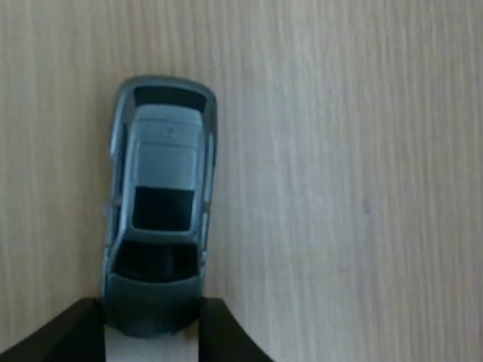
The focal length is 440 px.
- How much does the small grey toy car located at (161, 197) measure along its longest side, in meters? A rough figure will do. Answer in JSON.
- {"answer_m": 0.07}
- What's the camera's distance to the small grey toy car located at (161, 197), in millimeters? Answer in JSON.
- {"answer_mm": 105}
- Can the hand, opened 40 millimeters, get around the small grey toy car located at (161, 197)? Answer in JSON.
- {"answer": true}
